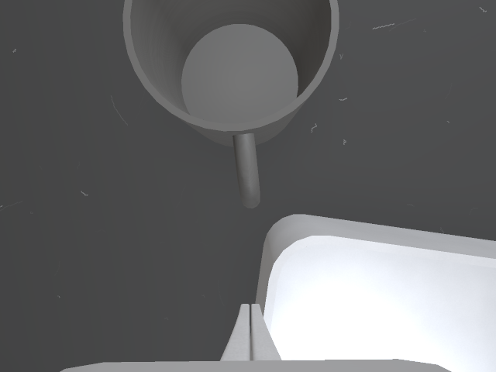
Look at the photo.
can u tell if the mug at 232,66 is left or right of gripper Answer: left
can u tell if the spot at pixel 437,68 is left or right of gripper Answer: right
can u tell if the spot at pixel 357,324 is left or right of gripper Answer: right
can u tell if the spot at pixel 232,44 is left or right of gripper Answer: left
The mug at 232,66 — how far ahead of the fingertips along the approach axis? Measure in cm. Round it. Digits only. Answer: 9
